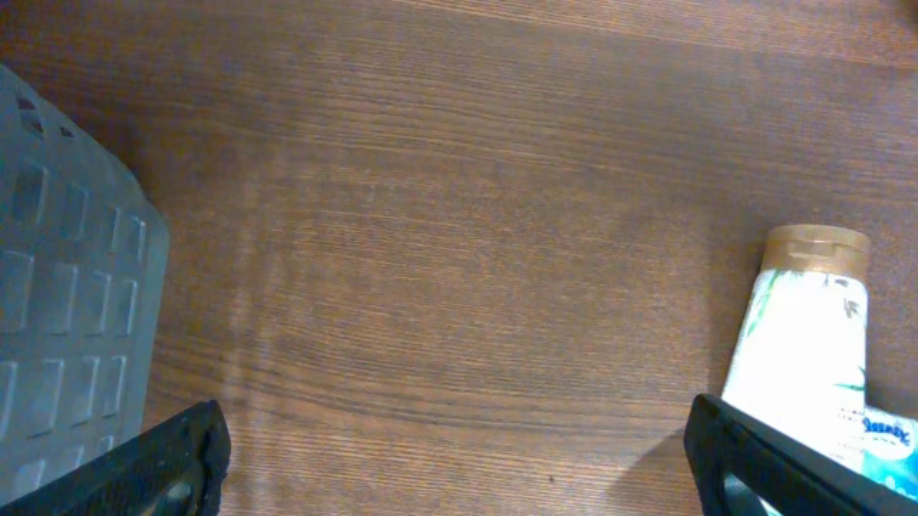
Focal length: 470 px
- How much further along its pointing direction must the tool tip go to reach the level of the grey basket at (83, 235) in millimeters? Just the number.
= 112
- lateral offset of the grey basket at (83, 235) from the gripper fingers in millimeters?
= left: 163
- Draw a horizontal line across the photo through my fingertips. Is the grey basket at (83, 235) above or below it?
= above
